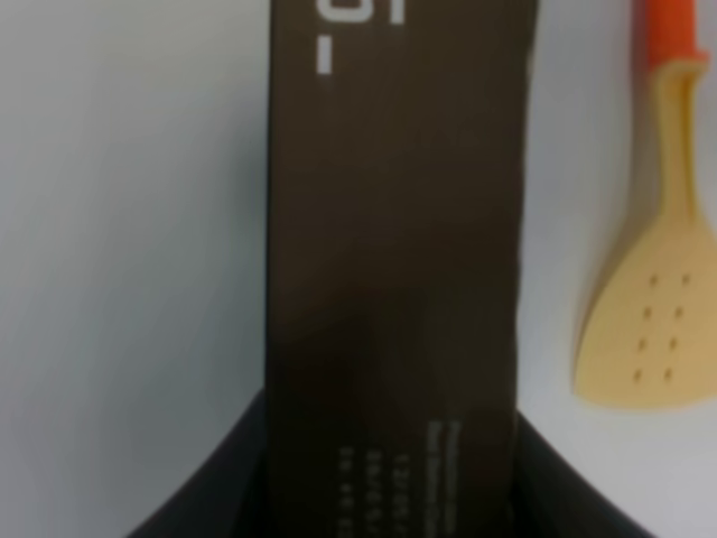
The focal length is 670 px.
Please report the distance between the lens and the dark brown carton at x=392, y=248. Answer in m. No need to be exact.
I'd say 0.09 m.
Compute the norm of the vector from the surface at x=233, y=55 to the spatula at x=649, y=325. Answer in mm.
They're about 145 mm apart.
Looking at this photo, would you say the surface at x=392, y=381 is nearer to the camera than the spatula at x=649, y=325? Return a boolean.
True
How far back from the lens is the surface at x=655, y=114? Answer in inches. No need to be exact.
Its depth is about 8 in.
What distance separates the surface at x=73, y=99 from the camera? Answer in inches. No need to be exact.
Depth: 8 in.
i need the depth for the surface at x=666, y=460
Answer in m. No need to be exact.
0.21 m.
